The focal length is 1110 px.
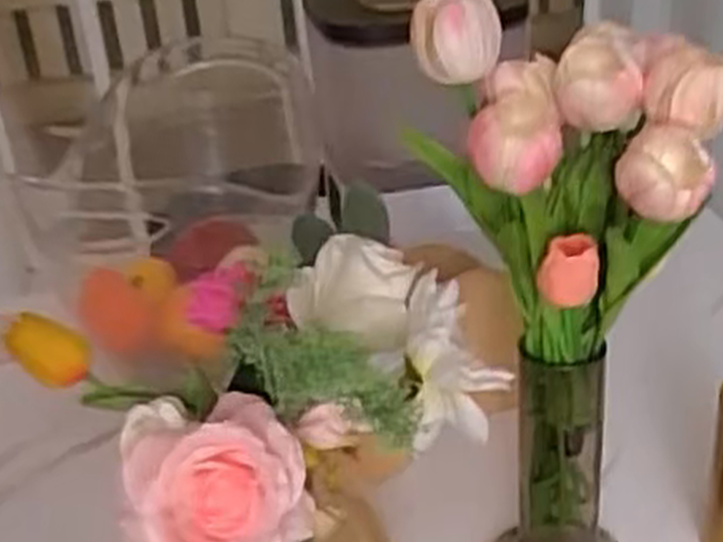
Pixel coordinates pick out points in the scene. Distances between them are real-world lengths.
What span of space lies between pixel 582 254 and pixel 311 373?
16.7 centimetres

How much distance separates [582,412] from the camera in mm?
677

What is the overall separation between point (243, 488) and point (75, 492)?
384 mm

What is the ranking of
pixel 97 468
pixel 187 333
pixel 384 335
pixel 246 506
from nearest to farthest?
pixel 246 506, pixel 384 335, pixel 97 468, pixel 187 333

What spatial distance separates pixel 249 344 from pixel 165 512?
100 mm

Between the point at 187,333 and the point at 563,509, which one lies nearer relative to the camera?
the point at 563,509

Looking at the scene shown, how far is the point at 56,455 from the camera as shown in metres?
0.926

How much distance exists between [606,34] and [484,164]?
9.1 cm

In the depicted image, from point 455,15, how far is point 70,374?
27.7cm

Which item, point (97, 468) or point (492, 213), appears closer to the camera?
point (492, 213)

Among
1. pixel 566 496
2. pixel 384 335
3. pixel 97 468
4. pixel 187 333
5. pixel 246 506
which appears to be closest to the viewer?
pixel 246 506

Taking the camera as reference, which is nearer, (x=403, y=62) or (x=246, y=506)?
(x=246, y=506)

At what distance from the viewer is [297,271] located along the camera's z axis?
2.024ft

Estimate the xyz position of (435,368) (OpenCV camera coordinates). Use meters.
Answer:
(0.040, 0.053, 0.599)

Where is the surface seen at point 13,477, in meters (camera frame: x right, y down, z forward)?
(-0.279, 0.167, 0.903)

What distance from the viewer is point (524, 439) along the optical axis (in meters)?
0.722

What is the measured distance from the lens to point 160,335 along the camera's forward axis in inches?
41.15

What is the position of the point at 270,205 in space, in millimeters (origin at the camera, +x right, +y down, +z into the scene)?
(-94, -68, 1175)

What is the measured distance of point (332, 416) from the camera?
59.1 centimetres

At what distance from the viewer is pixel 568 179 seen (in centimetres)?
62.8

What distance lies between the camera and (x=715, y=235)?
1.186 meters

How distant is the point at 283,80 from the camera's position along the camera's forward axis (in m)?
1.096

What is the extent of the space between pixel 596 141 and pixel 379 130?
0.489 m
